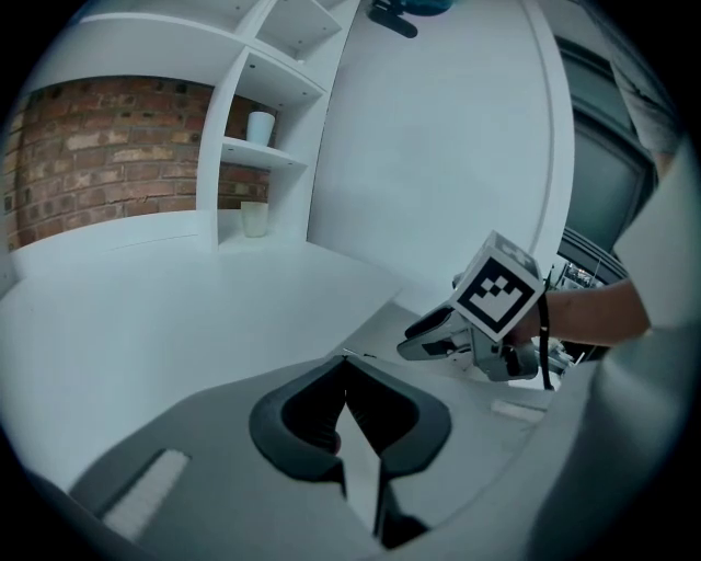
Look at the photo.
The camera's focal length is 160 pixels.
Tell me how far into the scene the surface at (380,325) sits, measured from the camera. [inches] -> 16.3 in
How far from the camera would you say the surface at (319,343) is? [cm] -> 15.7 cm
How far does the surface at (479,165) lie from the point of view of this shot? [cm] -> 44.2 cm
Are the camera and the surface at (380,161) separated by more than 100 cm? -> no
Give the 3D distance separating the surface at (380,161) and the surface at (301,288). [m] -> 0.684 m
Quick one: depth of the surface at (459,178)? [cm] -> 49.4 cm
